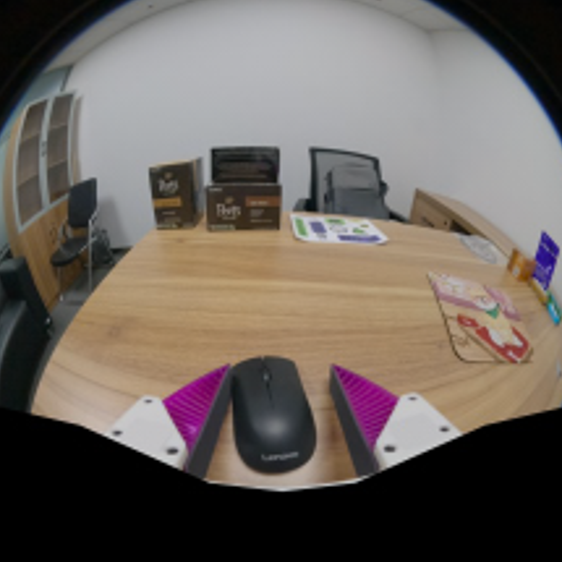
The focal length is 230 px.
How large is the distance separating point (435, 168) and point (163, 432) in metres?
2.084

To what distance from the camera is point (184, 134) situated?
127.7 cm

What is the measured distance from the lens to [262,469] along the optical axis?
0.107 meters

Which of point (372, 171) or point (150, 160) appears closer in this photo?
point (372, 171)

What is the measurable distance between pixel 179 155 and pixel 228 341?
1654 millimetres

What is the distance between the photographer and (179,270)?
329 mm

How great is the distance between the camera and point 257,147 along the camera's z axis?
1.207 ft

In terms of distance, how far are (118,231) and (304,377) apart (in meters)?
2.153

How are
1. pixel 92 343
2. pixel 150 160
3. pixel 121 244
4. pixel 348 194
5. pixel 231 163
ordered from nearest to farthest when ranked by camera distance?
pixel 92 343 < pixel 231 163 < pixel 348 194 < pixel 150 160 < pixel 121 244

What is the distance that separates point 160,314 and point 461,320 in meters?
0.415

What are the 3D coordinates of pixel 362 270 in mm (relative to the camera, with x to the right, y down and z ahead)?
(130, -17, 352)

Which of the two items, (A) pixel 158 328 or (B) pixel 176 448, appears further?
(A) pixel 158 328

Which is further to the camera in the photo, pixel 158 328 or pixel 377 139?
pixel 377 139

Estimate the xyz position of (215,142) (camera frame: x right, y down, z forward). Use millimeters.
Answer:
(-457, -970, 1338)

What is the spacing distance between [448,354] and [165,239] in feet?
1.686

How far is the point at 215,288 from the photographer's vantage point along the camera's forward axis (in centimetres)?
29.8

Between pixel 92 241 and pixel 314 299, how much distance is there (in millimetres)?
1852

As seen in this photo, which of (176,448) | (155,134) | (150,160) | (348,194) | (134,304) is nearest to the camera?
(176,448)

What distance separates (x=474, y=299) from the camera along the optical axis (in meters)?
0.297

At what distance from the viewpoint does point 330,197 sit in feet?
3.523

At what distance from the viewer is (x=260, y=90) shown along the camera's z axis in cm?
112.1

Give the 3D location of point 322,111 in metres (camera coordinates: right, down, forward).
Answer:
(0.282, -1.160, 1.216)

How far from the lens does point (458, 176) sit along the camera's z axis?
1197mm
